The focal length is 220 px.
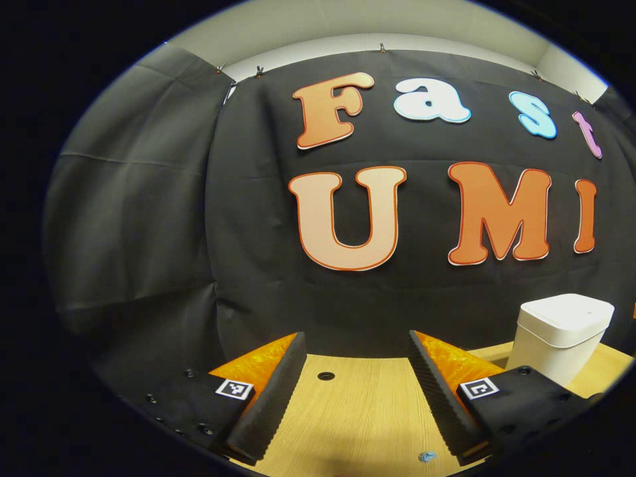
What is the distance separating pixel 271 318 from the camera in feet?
2.01

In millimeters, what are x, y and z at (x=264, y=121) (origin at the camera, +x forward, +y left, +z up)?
(708, 236, 520)

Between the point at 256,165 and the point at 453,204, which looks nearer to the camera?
the point at 453,204

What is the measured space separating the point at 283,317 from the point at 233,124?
834 millimetres

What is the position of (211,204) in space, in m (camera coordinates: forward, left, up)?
(0.630, 0.354, 0.125)

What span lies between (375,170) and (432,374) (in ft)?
1.84

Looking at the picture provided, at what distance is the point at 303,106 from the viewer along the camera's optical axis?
0.64 meters

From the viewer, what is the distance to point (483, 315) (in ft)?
1.50

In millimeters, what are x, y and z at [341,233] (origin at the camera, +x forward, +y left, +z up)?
(584, -65, 16)

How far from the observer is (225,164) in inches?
26.29

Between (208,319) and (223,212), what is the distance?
0.37 m

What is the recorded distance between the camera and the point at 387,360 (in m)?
0.58

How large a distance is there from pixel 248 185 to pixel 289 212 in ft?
0.60

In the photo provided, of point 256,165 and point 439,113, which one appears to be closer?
point 439,113

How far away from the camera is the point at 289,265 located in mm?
642

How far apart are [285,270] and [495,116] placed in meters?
0.92

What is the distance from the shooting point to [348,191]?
57.9 centimetres

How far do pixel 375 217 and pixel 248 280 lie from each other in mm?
427

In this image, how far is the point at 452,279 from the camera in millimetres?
487

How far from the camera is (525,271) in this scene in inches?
14.88
